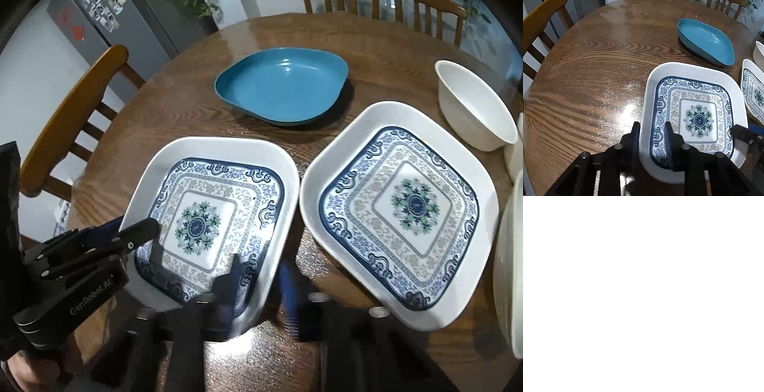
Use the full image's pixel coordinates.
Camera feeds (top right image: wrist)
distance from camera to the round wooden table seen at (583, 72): 16.7 cm
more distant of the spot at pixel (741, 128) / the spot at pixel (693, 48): the spot at pixel (693, 48)
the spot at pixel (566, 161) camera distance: 10.9 cm
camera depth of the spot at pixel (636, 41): 19.5 cm
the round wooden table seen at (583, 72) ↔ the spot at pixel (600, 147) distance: 12.1 cm
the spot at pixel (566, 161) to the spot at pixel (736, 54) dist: 40.0 cm
